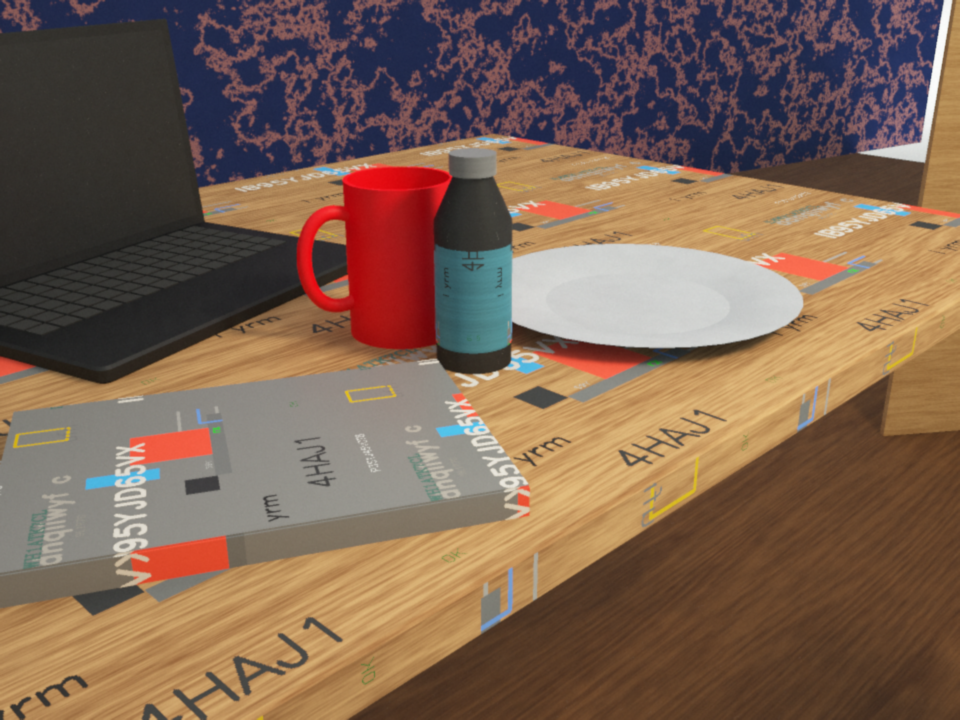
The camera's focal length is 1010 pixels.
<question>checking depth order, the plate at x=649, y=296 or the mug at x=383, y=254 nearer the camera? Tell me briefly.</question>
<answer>Looks like the mug.</answer>
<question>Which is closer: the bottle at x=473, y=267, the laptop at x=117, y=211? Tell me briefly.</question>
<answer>The bottle is nearer the lens.</answer>
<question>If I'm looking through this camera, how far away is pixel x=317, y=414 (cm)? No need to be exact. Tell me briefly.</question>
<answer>Close to 57 centimetres.</answer>
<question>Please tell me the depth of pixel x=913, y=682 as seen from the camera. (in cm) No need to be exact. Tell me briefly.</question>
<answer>143 centimetres.</answer>
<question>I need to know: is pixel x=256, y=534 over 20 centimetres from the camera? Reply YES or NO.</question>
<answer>YES</answer>
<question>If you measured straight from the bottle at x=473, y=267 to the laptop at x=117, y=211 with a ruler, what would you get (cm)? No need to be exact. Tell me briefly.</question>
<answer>I get 41 centimetres.</answer>
